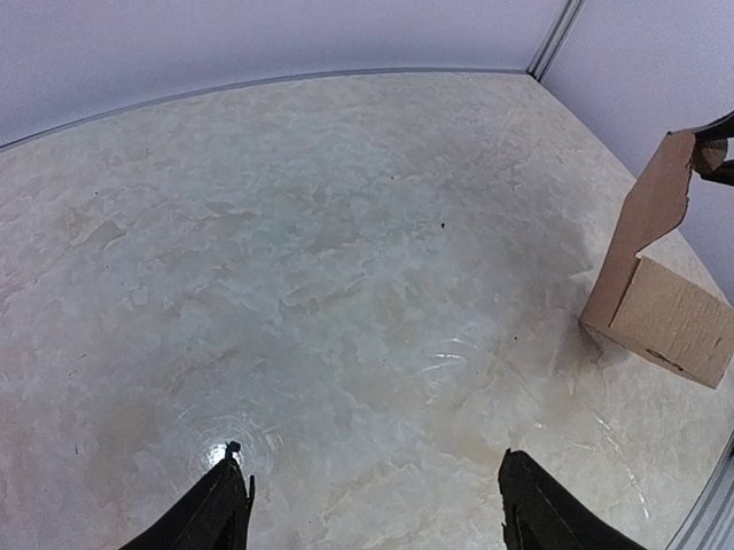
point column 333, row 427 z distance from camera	27.4 centimetres.
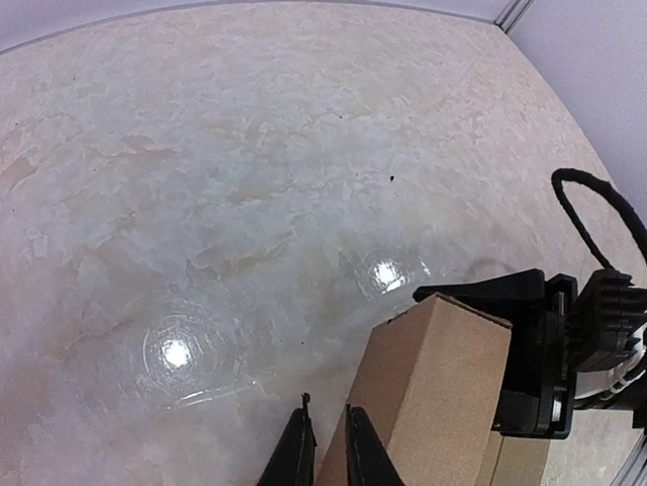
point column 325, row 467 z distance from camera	19.2 centimetres.
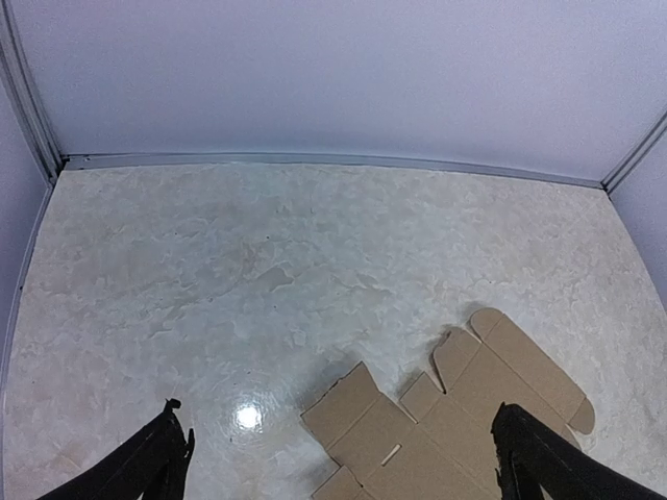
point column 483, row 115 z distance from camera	55.4 centimetres.
